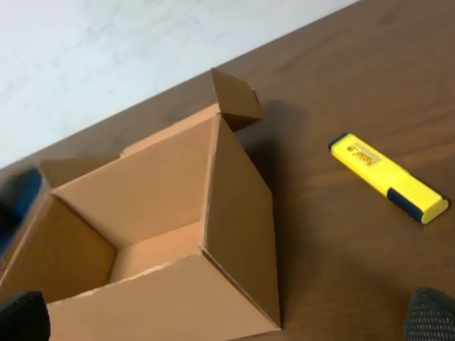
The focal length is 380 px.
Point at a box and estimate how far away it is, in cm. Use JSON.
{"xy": [144, 252], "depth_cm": 39.4}
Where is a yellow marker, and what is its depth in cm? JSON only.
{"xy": [407, 192], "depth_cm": 26.0}
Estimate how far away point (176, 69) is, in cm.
65.2
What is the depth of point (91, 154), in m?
0.66
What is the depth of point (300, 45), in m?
0.53
